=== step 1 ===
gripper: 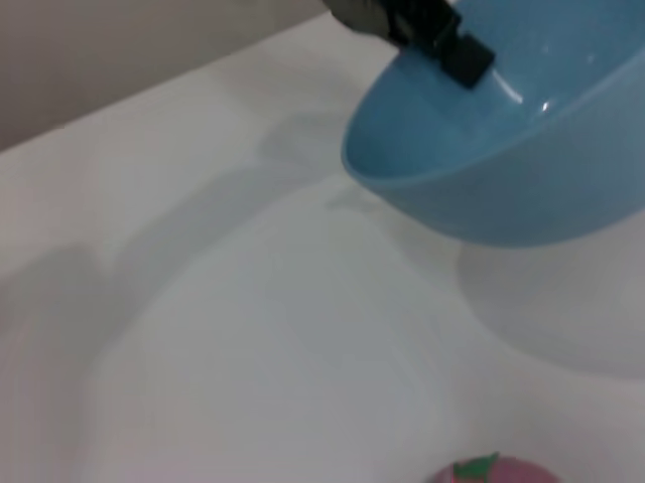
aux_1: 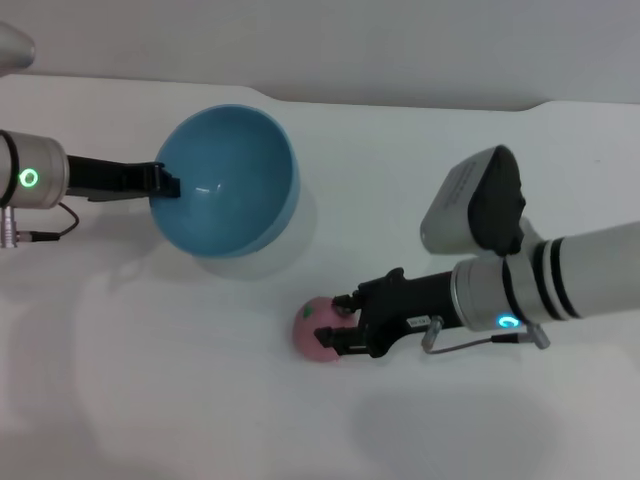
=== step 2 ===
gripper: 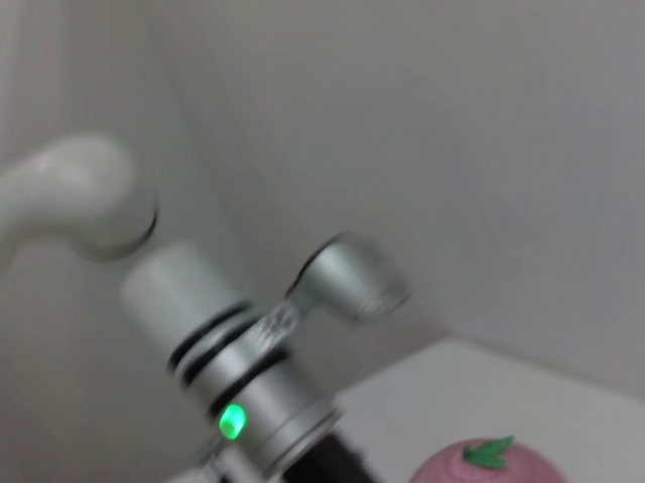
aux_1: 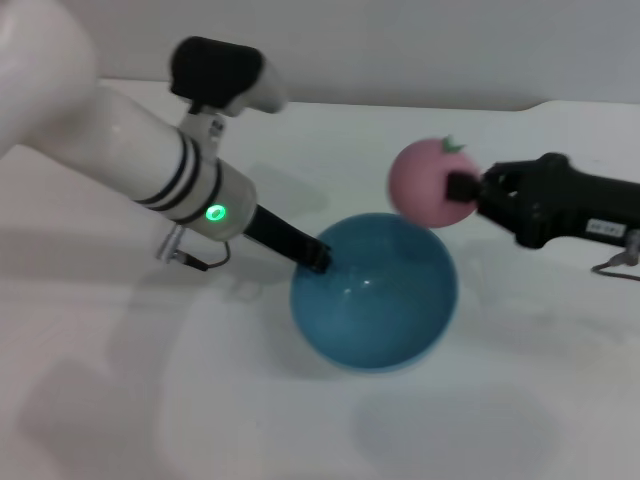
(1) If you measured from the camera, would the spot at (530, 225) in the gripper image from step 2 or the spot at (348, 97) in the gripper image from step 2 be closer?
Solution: the spot at (530, 225) in the gripper image from step 2
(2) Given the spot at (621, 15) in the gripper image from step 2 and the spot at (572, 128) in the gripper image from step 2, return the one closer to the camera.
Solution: the spot at (621, 15) in the gripper image from step 2
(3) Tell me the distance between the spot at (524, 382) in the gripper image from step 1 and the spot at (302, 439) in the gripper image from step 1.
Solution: 11.6 cm
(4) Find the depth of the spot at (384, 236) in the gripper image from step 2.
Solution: 79.3 cm
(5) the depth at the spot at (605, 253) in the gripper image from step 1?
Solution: 34.0 cm
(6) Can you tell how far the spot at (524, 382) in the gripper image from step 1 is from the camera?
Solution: 30.1 cm
